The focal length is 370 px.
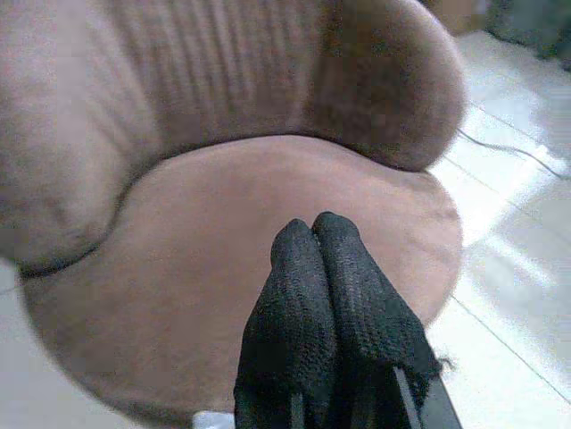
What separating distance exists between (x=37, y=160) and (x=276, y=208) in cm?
34.4

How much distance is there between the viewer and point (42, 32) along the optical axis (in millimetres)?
461

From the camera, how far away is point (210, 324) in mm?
477

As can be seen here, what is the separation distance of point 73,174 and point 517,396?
1065mm

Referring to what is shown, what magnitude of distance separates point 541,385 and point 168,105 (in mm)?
1095

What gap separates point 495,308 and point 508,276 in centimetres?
14.7

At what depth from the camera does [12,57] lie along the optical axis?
16.62 inches

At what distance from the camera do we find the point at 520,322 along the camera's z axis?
1.028m

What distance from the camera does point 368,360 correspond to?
56 mm

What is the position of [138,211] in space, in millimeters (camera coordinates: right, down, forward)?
(-257, -13, 609)

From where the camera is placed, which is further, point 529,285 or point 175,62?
point 529,285

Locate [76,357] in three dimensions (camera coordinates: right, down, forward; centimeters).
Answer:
(-27.7, 18.0, 46.3)

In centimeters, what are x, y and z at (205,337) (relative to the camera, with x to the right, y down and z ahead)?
(-11.0, 15.4, 46.9)

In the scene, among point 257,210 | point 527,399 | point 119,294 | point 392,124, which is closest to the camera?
point 119,294

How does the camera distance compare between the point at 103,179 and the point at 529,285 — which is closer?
the point at 103,179

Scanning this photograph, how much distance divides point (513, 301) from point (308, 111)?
0.838 meters

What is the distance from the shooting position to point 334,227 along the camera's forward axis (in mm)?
88

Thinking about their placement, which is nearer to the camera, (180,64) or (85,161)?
(85,161)

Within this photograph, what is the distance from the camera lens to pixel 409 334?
0.060 m

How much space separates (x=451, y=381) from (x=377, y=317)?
0.991m

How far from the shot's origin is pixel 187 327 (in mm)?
474

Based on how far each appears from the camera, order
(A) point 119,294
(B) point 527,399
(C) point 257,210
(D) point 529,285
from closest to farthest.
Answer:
(A) point 119,294
(C) point 257,210
(B) point 527,399
(D) point 529,285

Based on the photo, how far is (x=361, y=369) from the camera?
2.23 inches
